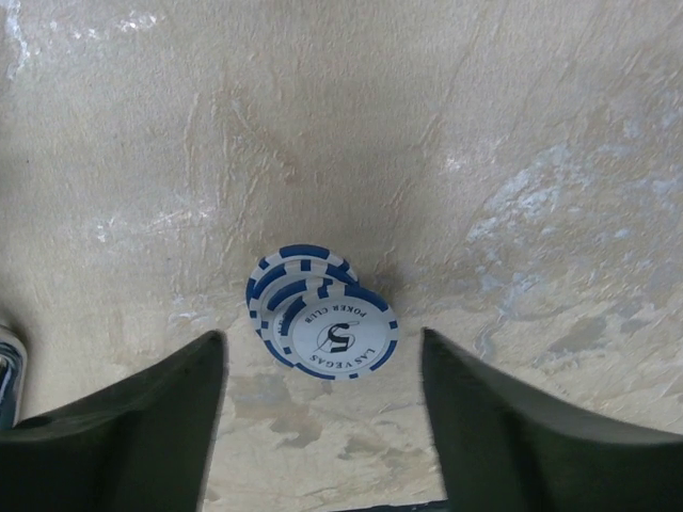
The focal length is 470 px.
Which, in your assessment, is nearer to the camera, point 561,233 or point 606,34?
point 606,34

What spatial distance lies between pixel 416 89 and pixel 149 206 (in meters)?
0.089

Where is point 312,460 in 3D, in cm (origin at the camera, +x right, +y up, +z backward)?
(-1.3, -9.3, -21.0)

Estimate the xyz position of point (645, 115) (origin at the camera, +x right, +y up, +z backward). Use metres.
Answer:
(0.088, 0.041, -0.136)

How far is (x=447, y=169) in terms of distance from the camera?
0.142 m

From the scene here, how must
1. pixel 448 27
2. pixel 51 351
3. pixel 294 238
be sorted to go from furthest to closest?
1. pixel 51 351
2. pixel 294 238
3. pixel 448 27

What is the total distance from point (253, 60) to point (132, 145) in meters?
0.044

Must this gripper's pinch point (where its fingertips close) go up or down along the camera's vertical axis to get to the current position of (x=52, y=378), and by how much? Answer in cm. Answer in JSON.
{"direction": "down", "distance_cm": 2.1}

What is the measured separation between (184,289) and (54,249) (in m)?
0.044

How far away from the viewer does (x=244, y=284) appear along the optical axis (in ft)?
0.528

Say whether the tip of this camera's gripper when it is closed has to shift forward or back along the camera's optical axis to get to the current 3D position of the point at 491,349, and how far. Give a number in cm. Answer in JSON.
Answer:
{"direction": "forward", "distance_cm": 3.2}

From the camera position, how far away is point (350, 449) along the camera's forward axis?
206 millimetres

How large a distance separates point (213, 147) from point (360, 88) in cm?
4.6

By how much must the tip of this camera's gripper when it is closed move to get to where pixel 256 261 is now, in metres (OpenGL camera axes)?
(-0.022, 0.026, -0.009)

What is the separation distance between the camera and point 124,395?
0.283 feet

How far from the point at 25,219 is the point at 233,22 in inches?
3.63

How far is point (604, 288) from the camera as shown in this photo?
0.167m

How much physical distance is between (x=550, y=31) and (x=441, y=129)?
0.037 m

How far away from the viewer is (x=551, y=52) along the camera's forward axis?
4.99 inches

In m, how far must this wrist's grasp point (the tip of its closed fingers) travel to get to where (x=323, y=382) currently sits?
0.044

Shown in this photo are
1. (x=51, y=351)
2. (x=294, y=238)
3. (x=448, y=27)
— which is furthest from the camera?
(x=51, y=351)

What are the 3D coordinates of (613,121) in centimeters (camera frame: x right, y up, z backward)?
(7.9, 3.9, -13.7)

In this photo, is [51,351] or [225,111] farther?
[51,351]

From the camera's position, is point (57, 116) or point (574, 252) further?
point (574, 252)

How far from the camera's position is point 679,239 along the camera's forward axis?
0.158 m

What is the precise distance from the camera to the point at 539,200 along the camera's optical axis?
149 millimetres

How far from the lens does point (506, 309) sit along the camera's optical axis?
0.558 feet
